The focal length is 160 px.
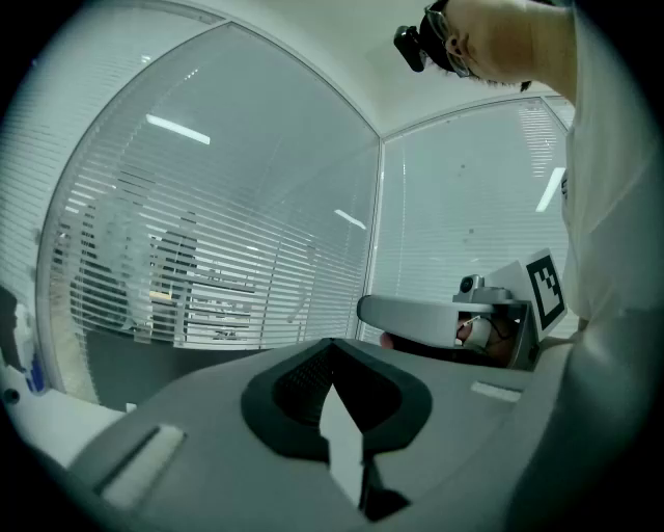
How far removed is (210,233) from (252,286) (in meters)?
0.19

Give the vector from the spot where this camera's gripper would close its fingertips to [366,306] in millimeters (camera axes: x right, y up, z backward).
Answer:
(19, 19, -9)

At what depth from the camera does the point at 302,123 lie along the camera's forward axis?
53.9 cm

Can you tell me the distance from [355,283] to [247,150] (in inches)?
27.89

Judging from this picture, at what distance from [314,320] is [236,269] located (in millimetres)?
351

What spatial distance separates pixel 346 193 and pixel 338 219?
0.492 ft

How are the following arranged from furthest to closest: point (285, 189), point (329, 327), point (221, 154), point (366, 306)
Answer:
1. point (329, 327)
2. point (285, 189)
3. point (221, 154)
4. point (366, 306)

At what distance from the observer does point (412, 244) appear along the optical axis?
69.8cm

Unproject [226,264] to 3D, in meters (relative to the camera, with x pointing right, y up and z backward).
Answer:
(-0.293, -0.004, -0.386)

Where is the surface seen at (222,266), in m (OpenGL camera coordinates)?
(-0.301, -0.010, -0.377)

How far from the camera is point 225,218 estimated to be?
0.38 m

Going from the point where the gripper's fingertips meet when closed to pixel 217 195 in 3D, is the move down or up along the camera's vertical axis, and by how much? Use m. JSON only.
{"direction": "up", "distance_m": 0.240}

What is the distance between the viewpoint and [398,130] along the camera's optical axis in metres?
0.83

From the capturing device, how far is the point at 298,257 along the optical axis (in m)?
0.55

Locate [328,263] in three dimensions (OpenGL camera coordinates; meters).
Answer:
(-0.018, -0.002, -0.648)

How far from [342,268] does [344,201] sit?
323mm

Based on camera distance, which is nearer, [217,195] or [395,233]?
[217,195]

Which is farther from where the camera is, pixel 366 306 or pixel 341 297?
pixel 341 297

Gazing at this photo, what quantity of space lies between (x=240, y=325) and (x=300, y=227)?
0.38m

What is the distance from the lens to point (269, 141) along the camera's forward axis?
452 millimetres

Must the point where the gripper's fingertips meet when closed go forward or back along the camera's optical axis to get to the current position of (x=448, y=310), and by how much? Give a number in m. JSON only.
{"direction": "back", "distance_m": 0.022}

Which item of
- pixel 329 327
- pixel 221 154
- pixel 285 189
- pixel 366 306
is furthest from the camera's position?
pixel 329 327

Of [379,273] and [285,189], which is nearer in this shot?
[285,189]

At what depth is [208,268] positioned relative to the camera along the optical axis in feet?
1.15

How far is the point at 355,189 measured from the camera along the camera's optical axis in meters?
0.78

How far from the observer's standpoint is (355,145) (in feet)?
2.59

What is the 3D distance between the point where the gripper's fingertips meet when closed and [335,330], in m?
0.62
